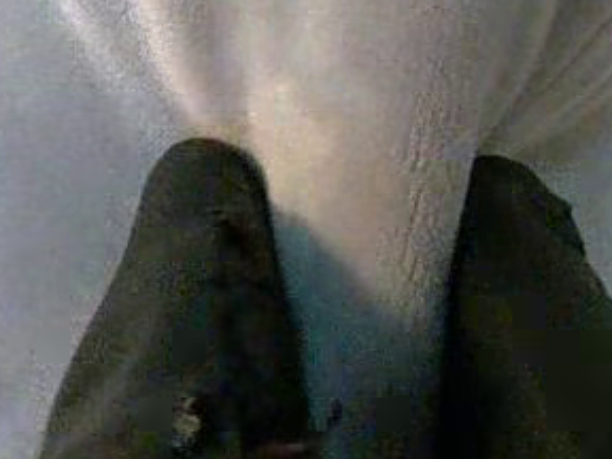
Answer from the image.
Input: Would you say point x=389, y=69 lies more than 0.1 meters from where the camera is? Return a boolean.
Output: false
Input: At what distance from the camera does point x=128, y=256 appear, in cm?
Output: 7.5
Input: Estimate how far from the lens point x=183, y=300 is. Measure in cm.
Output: 6.7
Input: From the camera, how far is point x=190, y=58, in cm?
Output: 9.2
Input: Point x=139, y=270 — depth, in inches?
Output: 2.8
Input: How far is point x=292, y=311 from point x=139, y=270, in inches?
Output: 0.5
